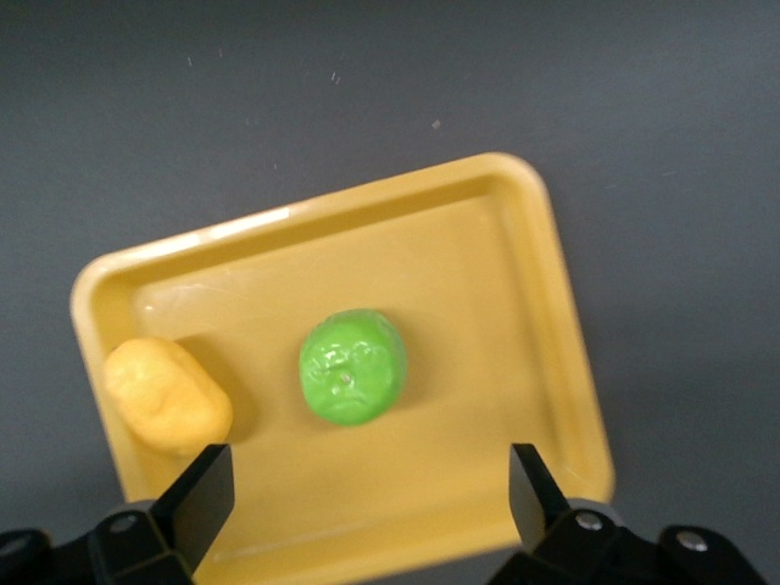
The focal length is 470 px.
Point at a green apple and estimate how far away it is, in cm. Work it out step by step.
Location: (354, 354)
Edges: (300, 367), (406, 367)
Span in pixels = 406 − 300 = 106 px
Actual span ≈ 6.4 cm
Depth = focal length × actual span ÷ span in pixels = 470 × 6.4 ÷ 106 = 28.4 cm
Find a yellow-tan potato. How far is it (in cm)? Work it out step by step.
Location: (163, 395)
Edges: (131, 428), (200, 367)
Span in pixels = √((200 − 131)² + (428 − 367)²) = 92 px
Actual span ≈ 5.7 cm
Depth = focal length × actual span ÷ span in pixels = 470 × 5.7 ÷ 92 = 29.1 cm
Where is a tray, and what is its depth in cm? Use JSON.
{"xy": [447, 246], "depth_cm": 33.8}
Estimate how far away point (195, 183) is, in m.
0.340
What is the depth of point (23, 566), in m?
0.093
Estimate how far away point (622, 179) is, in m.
0.338
